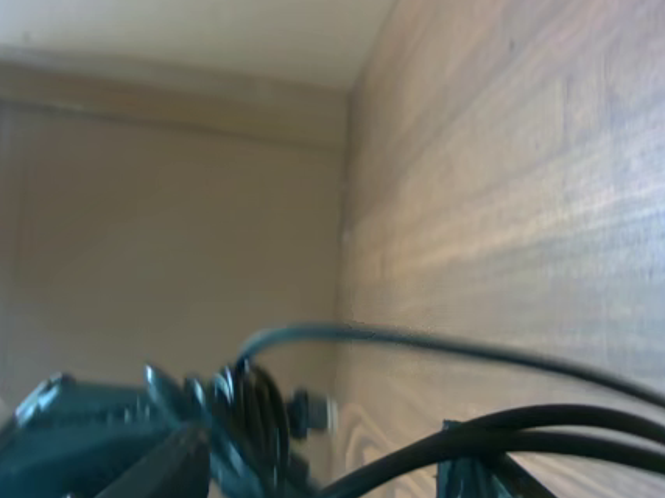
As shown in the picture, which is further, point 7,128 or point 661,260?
point 7,128

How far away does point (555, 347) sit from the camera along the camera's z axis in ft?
0.996

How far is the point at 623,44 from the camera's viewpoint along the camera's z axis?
0.270 metres

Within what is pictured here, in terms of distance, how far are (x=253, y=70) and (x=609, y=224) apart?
748mm

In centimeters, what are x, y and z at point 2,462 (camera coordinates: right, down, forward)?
(-10.6, 6.9, 15.9)

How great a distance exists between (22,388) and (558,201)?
86.9cm

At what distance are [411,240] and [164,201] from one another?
50.4cm

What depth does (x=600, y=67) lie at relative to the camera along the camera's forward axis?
0.943ft

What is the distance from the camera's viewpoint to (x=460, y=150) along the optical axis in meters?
0.459

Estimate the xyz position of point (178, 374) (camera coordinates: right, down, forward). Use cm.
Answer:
(-26.1, 21.3, 85.2)

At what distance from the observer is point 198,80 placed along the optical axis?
915 mm

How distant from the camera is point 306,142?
3.045ft

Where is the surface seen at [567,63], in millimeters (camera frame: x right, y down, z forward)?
(147, -116, 317)

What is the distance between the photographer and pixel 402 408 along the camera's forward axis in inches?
21.52

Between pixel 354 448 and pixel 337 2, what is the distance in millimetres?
636

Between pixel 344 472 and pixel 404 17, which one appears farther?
pixel 344 472

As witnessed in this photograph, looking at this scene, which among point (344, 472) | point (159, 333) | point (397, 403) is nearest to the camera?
point (397, 403)

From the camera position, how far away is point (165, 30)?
31.21 inches

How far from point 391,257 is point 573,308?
0.343 meters

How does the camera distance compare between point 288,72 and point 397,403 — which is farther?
point 288,72

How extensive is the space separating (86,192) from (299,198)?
369mm

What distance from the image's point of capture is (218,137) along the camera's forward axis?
90.9 cm

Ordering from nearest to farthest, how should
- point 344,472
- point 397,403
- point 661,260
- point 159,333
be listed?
point 661,260
point 397,403
point 344,472
point 159,333
